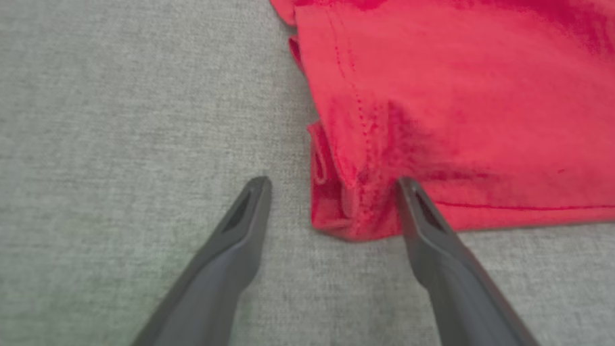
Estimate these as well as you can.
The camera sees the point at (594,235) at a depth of 107 mm.
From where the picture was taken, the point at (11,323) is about 86 mm away.
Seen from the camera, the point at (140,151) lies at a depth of 110 mm.
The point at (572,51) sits 144 mm from the camera.
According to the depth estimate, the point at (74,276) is 92 mm from the camera.
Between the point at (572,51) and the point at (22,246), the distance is 224 mm.
